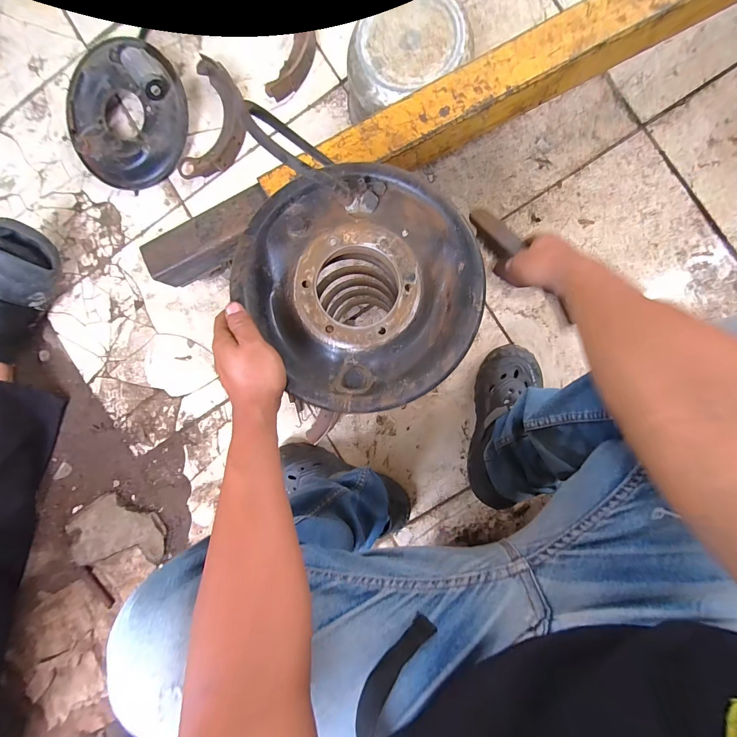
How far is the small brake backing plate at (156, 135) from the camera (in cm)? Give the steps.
Edges: (126, 36), (126, 190)
Real size parallel to the image plane: about 30.8 cm
Apparent size = 190 - 36 = 154 px
Focal length: about 340 px
Distance = focal length * real size / apparent size = 340 * 30.8 / 154 = 68.0 cm
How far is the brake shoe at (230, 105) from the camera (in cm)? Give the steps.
Edges: (211, 58), (189, 179)
Real size parallel to the image plane: about 24.6 cm
Apparent size = sqrt((211 - 189)^2 + (179 - 58)^2) = 123 px
Distance = focal length * real size / apparent size = 340 * 24.6 / 123 = 68.0 cm
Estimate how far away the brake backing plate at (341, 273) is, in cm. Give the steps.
Edges: (229, 288), (485, 288)
Real size parallel to the image plane: about 27.9 cm
Apparent size = 485 - 229 = 256 px
Distance = focal length * real size / apparent size = 340 * 27.9 / 256 = 37.1 cm
